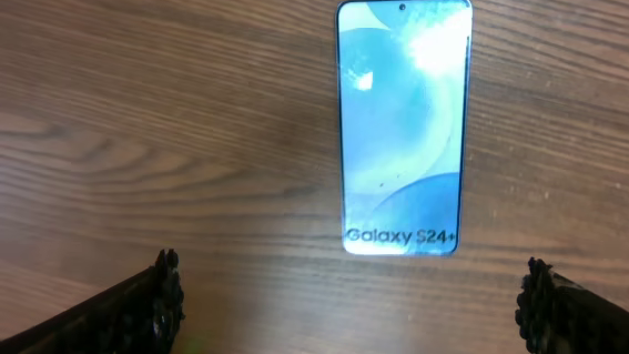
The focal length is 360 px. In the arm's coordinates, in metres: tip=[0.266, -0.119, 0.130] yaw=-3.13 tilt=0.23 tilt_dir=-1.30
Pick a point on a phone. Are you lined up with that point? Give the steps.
Phone: pixel (403, 33)
Going straight down, the gripper lands at: (367, 163)
Error right in the image ≈ 0.019 m
Error up in the image ≈ 0.075 m
Image right, in the arm's axes = (cos(yaw), sin(yaw)) = (cos(-3.13), sin(-3.13)) = (-1.000, -0.012)
Image up, in the arm's axes = (-sin(yaw), cos(yaw)) = (0.012, -1.000)
Move = error right × image right + error up × image up = 0.019 × (-1.000, -0.012) + 0.075 × (0.012, -1.000) = (-0.018, -0.075) m
Target = tip + move = (0.266, -0.119) + (-0.018, -0.075) = (0.248, -0.194) m
Distance to move = √((-0.018)² + (-0.075)²) = 0.077 m
Lined up (within 0.02 m)? 0.077 ≥ 0.02, so no
